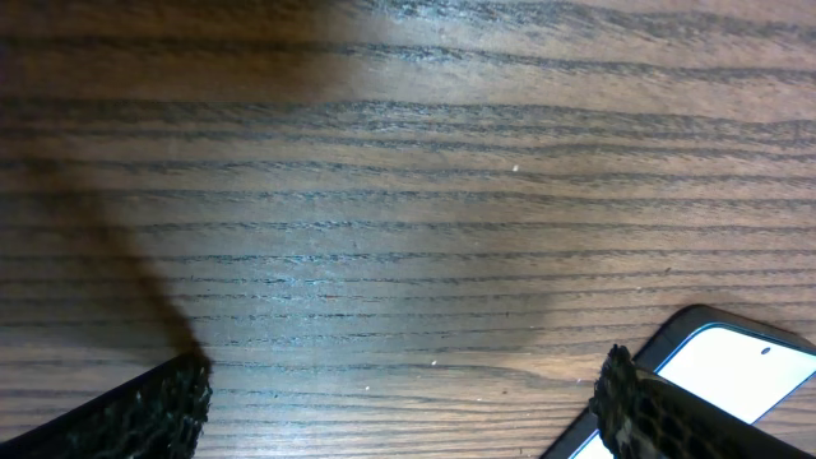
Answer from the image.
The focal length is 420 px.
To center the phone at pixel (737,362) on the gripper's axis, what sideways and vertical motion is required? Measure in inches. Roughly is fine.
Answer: right by 4 inches, down by 1 inch
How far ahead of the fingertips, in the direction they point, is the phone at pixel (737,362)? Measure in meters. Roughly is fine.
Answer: about 0.03 meters
